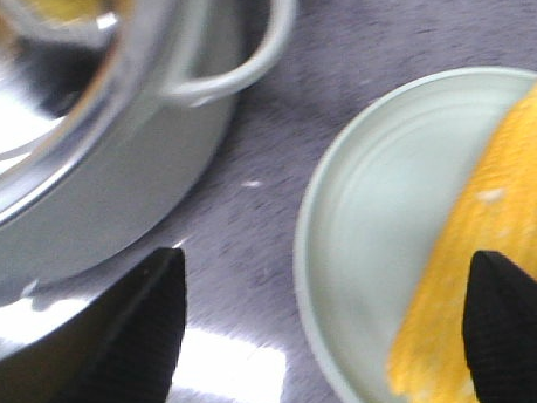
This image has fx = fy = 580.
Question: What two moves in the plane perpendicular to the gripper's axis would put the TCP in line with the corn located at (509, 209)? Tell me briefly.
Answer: Shift 3.2 inches to the right and 1.9 inches down.

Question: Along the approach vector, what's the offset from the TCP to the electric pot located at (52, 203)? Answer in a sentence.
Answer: Counting only the direction the gripper points, the electric pot located at (52, 203) is ahead of the jaw tips by 2.7 inches.

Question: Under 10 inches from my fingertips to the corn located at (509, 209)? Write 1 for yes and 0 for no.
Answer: 1

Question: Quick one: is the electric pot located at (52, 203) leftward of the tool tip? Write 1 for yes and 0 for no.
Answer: 1

